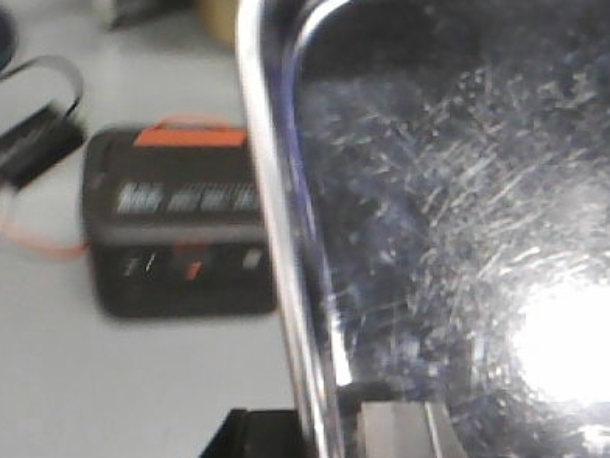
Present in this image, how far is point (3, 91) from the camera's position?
1.502 metres

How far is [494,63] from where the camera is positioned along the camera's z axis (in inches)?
6.56

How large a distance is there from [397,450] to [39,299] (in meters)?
1.244

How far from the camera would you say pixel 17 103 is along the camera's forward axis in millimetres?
1495

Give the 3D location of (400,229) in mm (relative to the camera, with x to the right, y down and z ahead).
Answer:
(19, 0, 151)

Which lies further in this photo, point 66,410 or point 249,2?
point 66,410

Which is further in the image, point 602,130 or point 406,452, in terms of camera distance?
point 602,130

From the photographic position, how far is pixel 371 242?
6.02 inches

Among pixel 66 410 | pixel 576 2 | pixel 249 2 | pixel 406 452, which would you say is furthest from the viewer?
pixel 66 410

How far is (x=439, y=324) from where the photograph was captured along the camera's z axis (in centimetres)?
14.7

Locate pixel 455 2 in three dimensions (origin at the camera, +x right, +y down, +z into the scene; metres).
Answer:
(0.034, -0.051, 0.173)

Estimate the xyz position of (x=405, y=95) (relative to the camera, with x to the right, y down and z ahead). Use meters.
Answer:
(0.021, -0.028, 0.160)

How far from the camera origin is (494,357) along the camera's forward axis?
5.74 inches

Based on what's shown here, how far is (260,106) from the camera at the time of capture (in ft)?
0.441

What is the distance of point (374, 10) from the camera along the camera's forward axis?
0.545 ft

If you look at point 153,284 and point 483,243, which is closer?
point 483,243

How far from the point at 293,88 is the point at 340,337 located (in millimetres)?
53

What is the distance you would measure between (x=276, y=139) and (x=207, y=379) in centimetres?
109.4

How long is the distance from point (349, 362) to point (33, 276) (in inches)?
47.96

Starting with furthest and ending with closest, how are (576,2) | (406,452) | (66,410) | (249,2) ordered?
(66,410) → (576,2) → (249,2) → (406,452)

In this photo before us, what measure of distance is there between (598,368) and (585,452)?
0.017m

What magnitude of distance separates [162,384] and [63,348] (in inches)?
6.59

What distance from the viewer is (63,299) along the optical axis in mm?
1257
